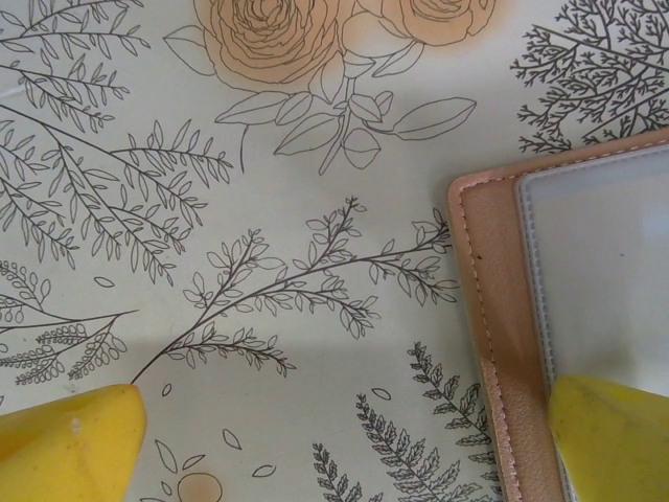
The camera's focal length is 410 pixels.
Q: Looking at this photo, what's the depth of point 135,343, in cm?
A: The range from the camera to point 135,343 is 11.0 centimetres.
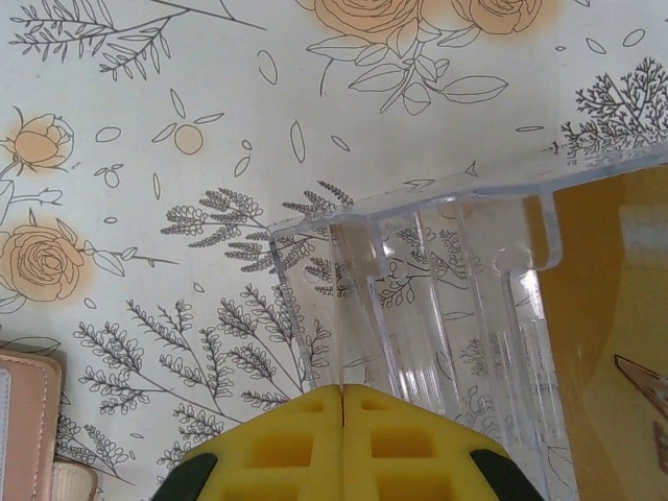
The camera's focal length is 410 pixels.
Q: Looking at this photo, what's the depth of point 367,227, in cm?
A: The range from the camera to point 367,227 is 13.5 centimetres.
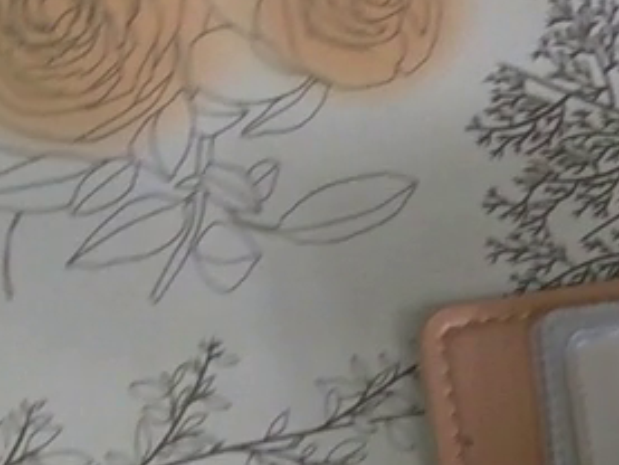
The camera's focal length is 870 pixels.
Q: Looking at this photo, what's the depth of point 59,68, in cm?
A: The range from the camera to point 59,68 is 13.0 centimetres.
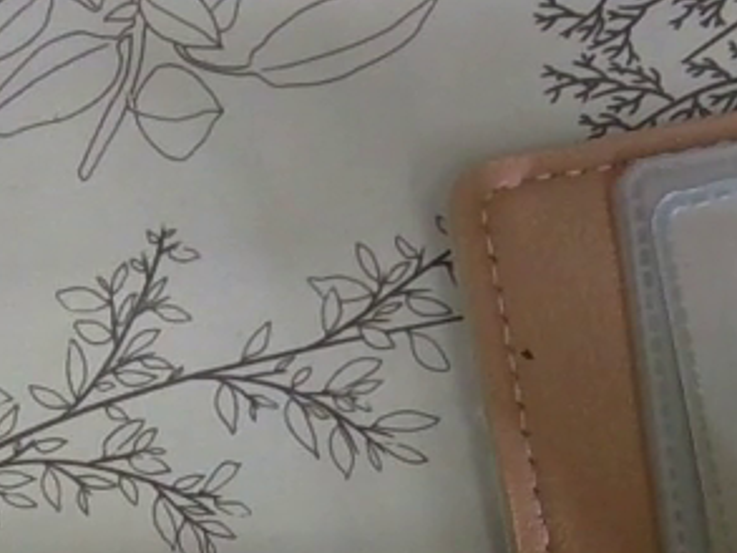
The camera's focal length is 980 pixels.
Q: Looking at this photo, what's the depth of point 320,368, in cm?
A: The range from the camera to point 320,368 is 10.2 centimetres.
